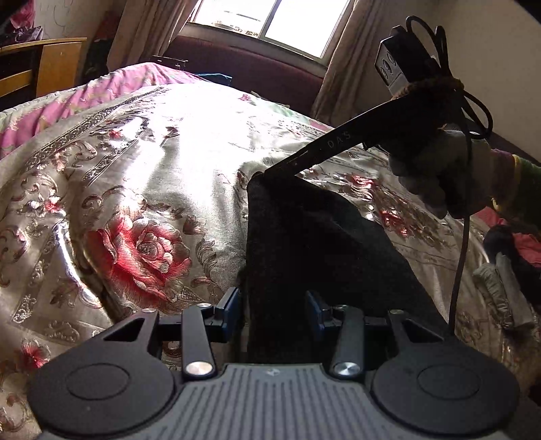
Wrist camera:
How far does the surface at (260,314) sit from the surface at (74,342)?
That's roughly 130 mm.

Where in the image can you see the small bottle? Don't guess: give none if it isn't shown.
none

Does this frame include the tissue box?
No.

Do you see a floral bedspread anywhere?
Yes.

